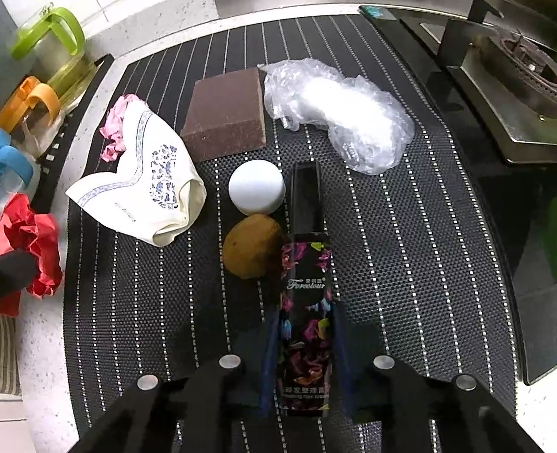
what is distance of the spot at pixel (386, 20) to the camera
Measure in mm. 230 mm
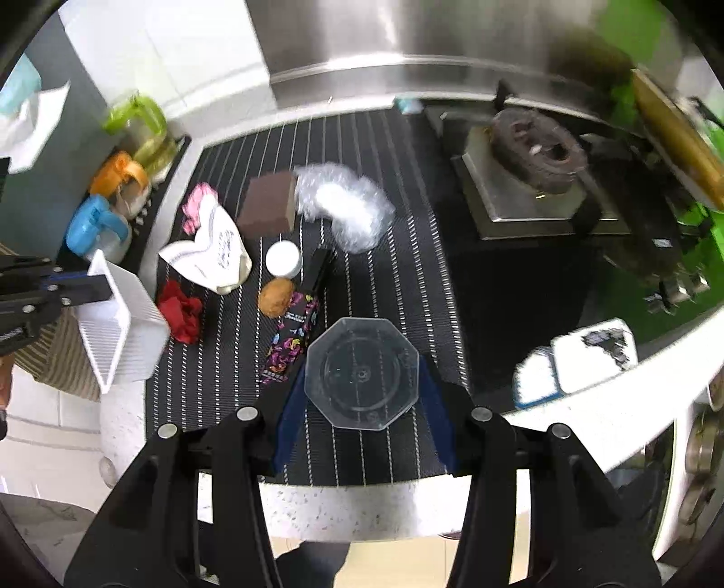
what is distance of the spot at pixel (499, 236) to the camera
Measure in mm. 224 mm
